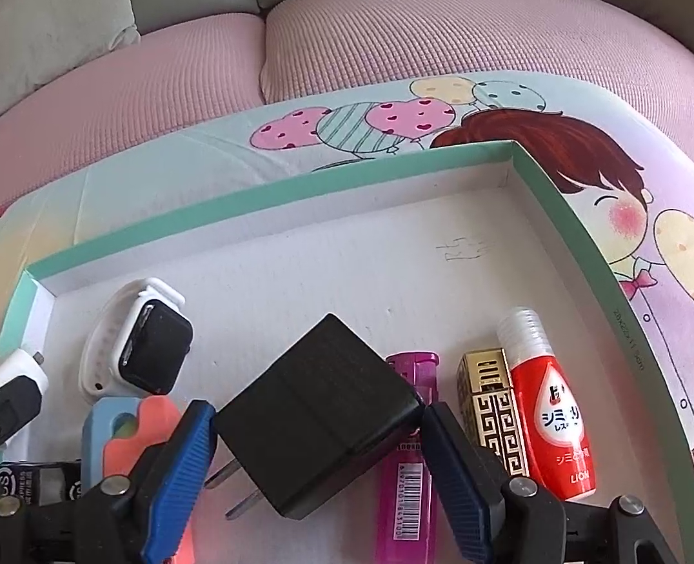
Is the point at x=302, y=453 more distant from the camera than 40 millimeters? Yes.
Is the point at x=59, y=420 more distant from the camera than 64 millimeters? Yes.
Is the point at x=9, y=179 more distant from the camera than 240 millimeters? Yes.
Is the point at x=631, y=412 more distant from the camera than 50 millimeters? Yes.
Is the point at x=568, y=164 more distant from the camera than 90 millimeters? Yes.
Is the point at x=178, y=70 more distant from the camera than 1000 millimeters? No.
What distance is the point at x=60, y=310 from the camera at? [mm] 194 millimeters.
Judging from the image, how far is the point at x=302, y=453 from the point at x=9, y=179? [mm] 502 millimeters.
